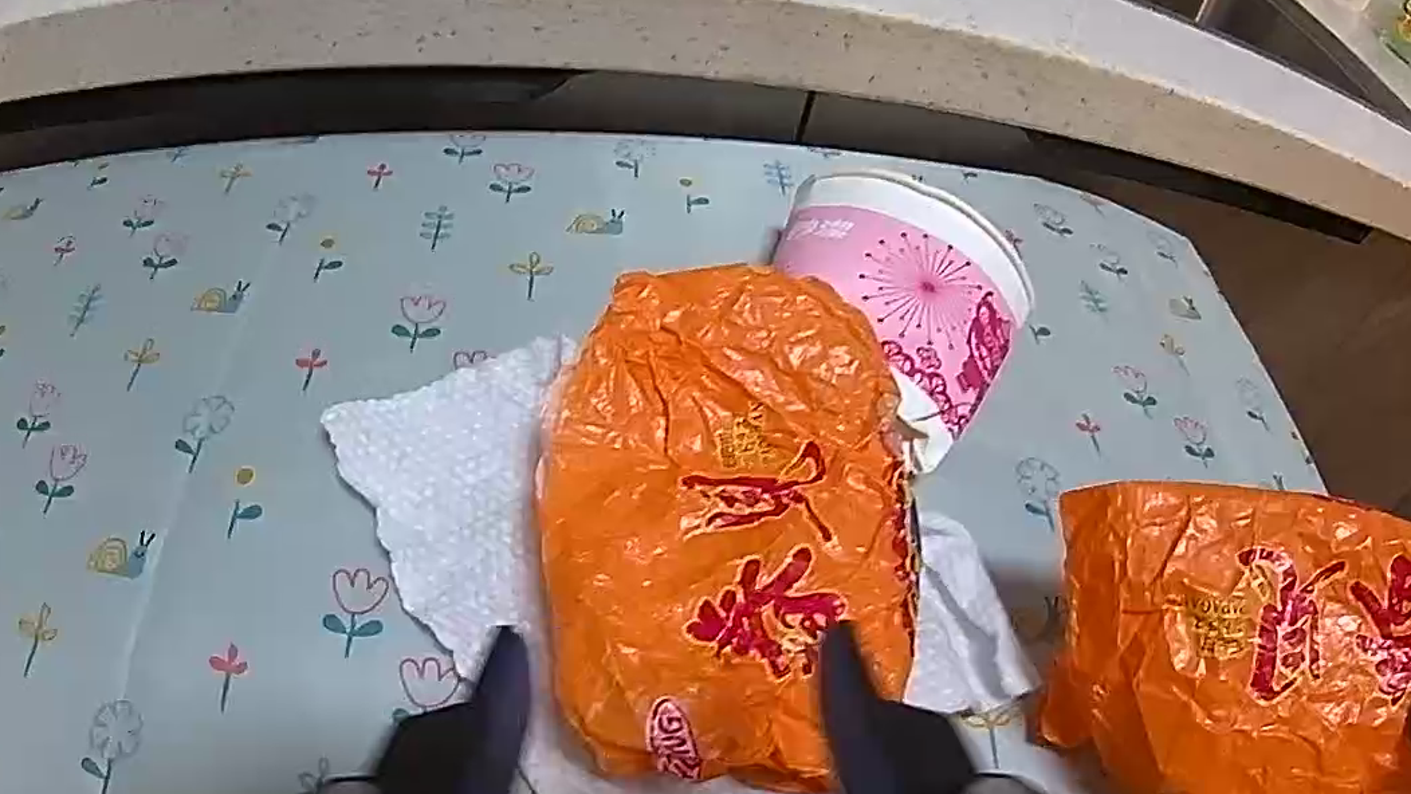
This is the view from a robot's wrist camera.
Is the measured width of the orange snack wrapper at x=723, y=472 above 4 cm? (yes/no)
Yes
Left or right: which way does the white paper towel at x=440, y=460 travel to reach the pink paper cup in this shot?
Right
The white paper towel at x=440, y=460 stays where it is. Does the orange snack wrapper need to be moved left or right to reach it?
Left
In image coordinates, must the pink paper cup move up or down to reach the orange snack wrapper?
Down
